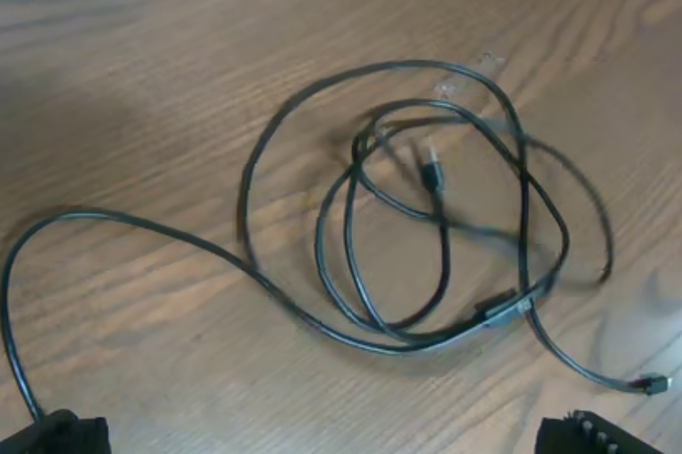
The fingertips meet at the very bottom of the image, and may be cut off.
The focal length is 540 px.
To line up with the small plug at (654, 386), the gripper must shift right.
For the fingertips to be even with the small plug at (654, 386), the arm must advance 264 mm.
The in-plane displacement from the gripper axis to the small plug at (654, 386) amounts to 260 mm right and 210 mm down.
